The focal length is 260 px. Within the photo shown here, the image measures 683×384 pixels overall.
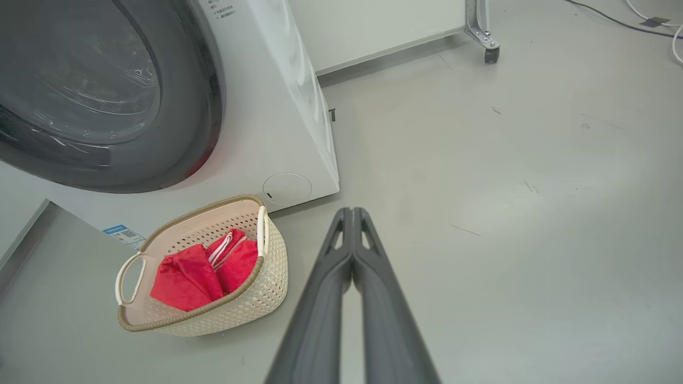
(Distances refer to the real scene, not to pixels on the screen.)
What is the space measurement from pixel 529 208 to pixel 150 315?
713 mm

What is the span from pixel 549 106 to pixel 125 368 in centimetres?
116.3

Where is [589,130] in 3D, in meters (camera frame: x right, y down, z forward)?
(0.572, -0.135, 0.582)

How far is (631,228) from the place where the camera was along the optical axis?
1.371 ft

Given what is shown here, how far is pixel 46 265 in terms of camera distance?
0.838m

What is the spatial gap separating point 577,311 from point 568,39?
35.01 inches

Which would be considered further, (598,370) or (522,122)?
(522,122)

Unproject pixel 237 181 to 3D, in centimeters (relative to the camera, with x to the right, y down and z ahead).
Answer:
(-21.1, -1.8, 53.6)

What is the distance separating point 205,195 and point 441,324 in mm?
500

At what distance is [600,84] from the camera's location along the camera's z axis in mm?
671

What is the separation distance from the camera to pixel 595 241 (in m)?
0.424

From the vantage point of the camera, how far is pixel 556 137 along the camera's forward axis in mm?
598

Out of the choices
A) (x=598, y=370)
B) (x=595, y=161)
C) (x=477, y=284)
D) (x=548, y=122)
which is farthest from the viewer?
(x=548, y=122)

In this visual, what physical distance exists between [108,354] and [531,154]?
1.046 metres

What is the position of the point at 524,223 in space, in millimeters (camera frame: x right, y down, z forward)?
(343, 63, 483)

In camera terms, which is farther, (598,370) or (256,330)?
(256,330)

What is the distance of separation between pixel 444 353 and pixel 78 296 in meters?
0.938

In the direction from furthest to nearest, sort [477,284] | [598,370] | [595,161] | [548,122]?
[548,122] → [595,161] → [477,284] → [598,370]

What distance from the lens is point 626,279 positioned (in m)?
0.373

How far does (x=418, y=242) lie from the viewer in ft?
1.702

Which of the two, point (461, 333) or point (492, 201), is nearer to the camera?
point (461, 333)

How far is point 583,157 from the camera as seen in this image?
54.2 centimetres

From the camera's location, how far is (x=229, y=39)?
1.161 feet
